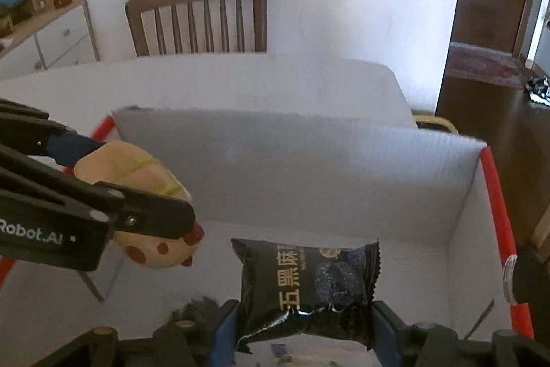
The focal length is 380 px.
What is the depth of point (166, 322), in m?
0.255
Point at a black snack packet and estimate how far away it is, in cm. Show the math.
Location: (316, 291)
Opposite edges: (241, 295), (373, 290)
Size in pixels = √((373 - 241)² + (295 - 290)²) = 132 px
Real size ≈ 4.8 cm
Depth = focal length · real size / size in pixels = 380 · 4.8 / 132 = 13.8 cm
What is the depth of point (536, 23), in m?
2.151
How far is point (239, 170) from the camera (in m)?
0.279
